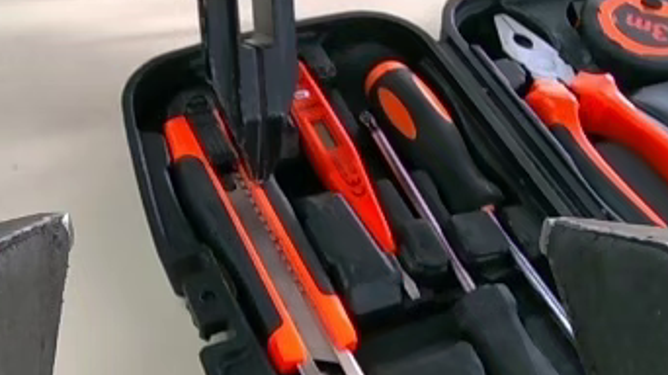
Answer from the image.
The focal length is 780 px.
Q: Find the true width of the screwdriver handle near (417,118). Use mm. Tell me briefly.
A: The screwdriver handle near (417,118): about 23 millimeters.
